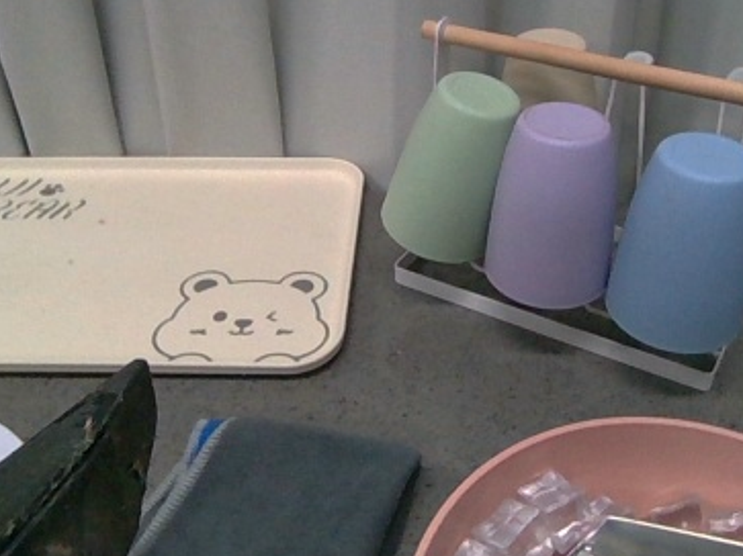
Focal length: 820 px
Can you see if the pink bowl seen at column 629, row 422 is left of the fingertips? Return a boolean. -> false
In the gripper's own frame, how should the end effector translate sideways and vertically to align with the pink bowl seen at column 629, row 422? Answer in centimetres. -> right by 8.5 cm, down by 18.3 cm
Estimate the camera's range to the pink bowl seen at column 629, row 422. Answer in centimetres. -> 34.2 cm
